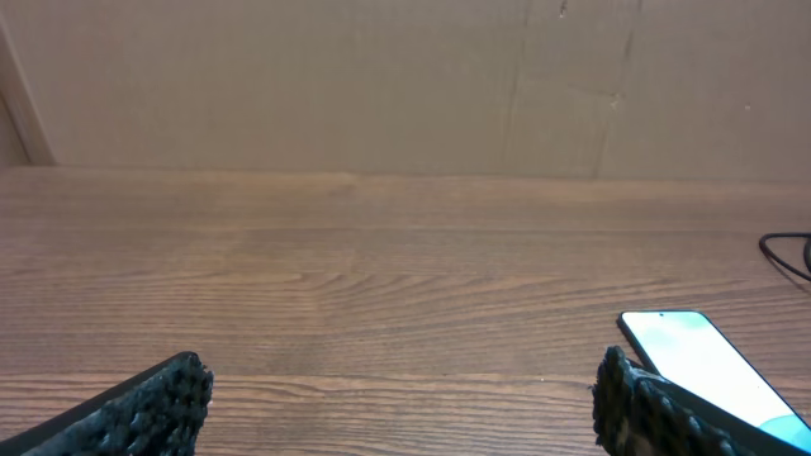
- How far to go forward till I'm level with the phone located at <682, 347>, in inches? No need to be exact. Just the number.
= 7
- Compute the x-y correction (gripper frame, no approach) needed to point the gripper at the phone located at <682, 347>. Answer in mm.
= 220 to the right; 156 down
